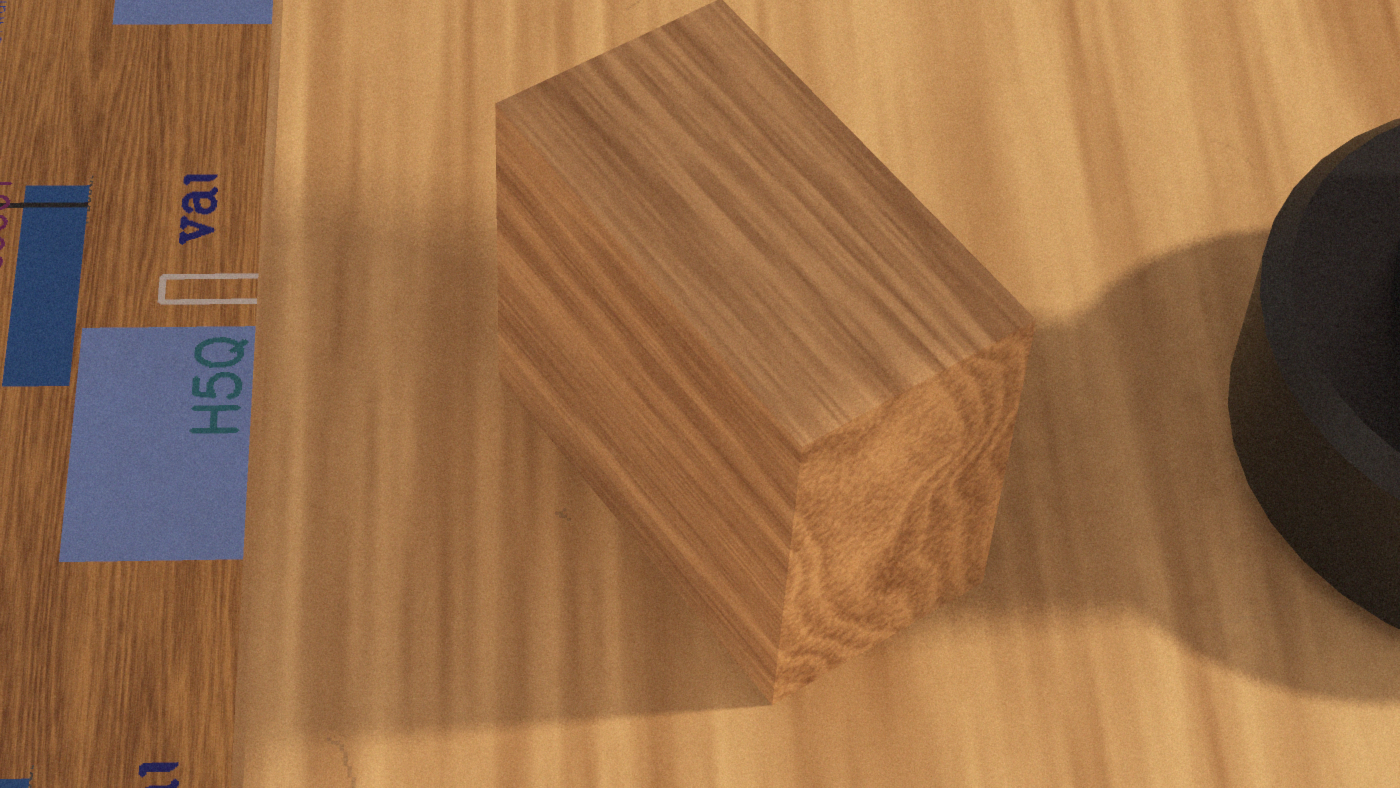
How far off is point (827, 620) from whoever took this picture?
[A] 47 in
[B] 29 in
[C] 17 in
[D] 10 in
C
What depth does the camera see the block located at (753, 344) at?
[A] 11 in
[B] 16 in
B
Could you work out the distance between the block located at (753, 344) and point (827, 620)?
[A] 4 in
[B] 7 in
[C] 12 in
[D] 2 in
D
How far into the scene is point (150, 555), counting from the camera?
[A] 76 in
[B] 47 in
B
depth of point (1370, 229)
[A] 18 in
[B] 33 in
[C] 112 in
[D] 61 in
A
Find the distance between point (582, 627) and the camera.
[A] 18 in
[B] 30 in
A
